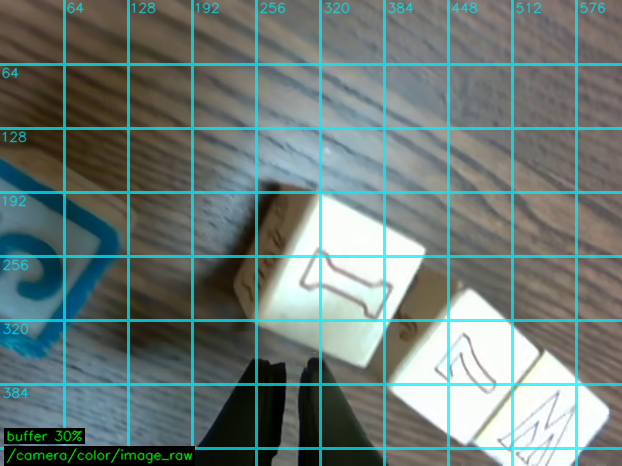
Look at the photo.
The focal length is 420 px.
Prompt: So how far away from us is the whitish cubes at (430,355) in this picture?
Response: 3.8 in.

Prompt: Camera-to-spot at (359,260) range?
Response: Roughly 3.6 in from the viewpoint.

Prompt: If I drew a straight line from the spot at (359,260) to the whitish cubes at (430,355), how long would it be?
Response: It comes to 1.1 in.

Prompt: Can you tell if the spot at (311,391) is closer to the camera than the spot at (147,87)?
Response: Yes

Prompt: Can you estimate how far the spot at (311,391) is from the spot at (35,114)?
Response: Looks like 3.4 in.

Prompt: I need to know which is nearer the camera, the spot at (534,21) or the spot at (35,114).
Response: The spot at (35,114) sits closer.

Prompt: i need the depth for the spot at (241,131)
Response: Depth: 4.2 in.

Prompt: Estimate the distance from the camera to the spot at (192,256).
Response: The spot at (192,256) sits about 4.3 in away.

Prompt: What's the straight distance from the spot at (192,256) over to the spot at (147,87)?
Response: My estimate is 1.7 in.

